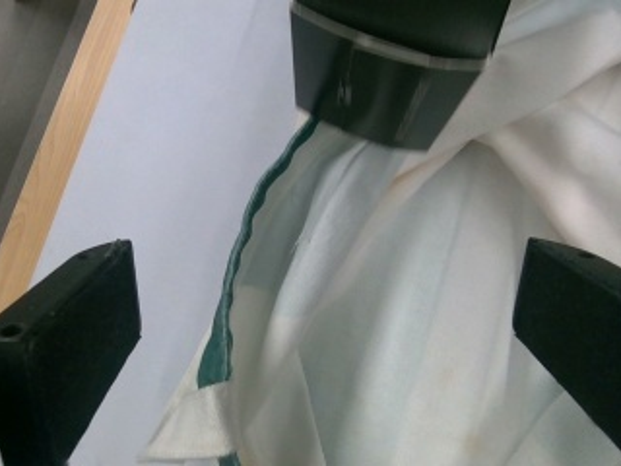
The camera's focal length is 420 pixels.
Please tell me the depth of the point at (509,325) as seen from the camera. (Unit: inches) 8.9 inches
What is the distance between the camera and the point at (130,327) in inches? 3.5 inches
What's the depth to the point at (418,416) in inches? 9.0 inches
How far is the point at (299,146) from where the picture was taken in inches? 7.2 inches
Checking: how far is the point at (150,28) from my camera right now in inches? 15.2 inches
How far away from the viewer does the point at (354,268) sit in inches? 10.2 inches
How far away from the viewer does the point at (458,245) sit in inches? 9.6 inches
